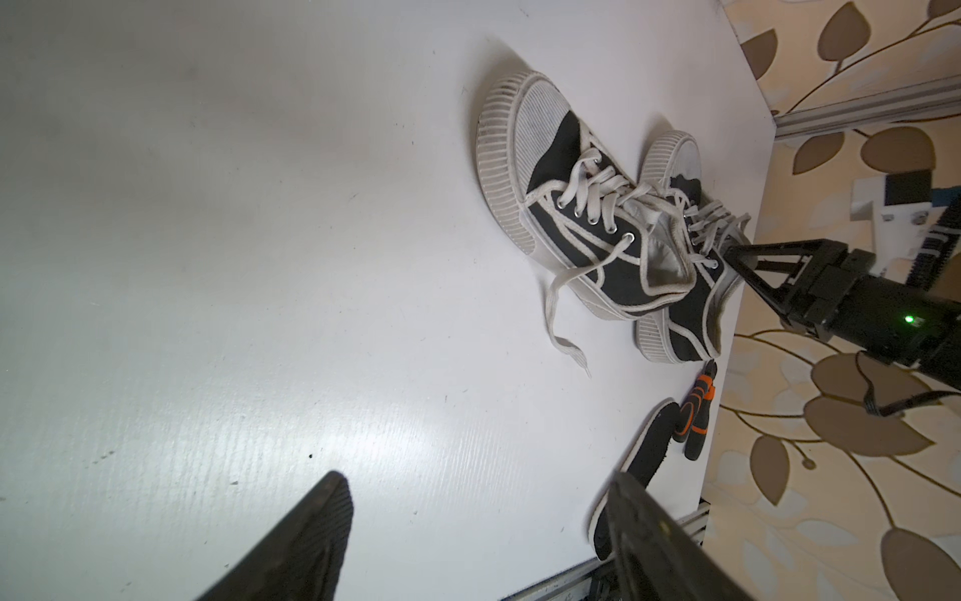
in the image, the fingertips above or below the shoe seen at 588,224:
Below
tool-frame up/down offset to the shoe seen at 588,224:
Up by 2.1 cm
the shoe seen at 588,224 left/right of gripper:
Right
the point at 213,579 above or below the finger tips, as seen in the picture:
Below
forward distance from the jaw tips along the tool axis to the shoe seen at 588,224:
18.9 cm
